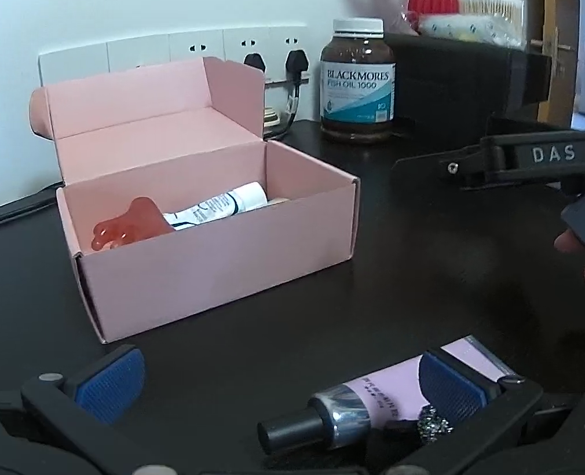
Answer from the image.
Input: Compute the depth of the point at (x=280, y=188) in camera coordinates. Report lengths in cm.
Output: 35.1
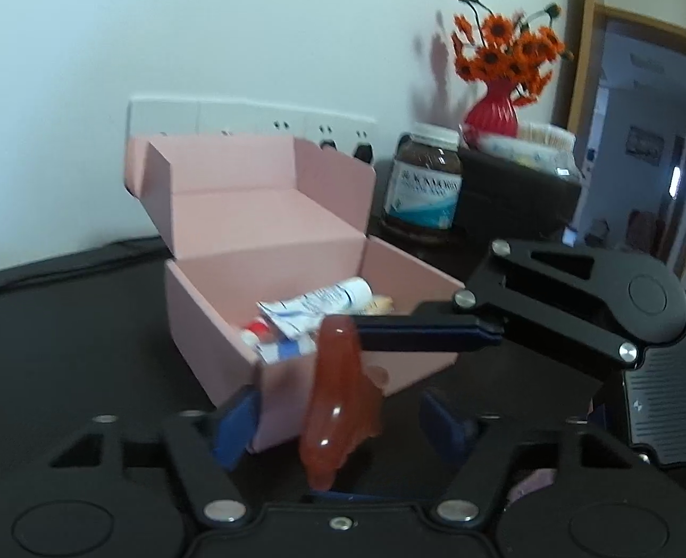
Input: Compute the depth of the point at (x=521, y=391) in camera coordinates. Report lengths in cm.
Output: 26.6
